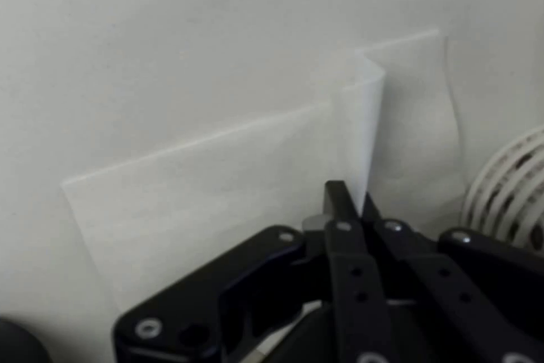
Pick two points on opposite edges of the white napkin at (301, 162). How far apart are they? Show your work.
True size ~ 17.0 cm
Edge pixels: (79, 226), (454, 119)
Size in the image = sqrt((454 - 79)**2 + (226 - 119)**2) = 390 px
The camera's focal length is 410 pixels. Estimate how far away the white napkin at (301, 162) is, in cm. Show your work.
Distance = focal length * true size / size in the image = 410 * 17.0 / 390 = 17.9 cm
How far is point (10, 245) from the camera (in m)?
0.189
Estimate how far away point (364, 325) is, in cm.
7.8
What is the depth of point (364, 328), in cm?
7.7
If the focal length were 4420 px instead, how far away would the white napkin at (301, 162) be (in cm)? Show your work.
Distance = focal length * true size / size in the image = 4420 * 17.0 / 390 = 192.7 cm
